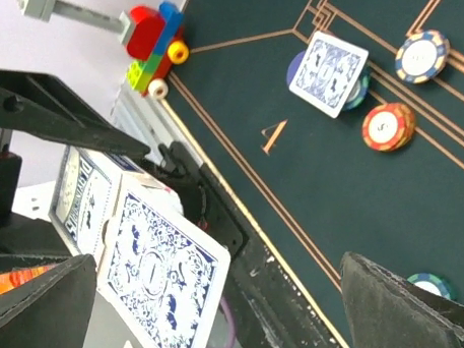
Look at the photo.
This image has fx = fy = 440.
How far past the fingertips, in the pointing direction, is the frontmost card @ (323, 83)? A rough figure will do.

30 centimetres

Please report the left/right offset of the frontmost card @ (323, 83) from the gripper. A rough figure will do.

right: 10 centimetres

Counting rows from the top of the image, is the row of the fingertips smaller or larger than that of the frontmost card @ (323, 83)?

larger

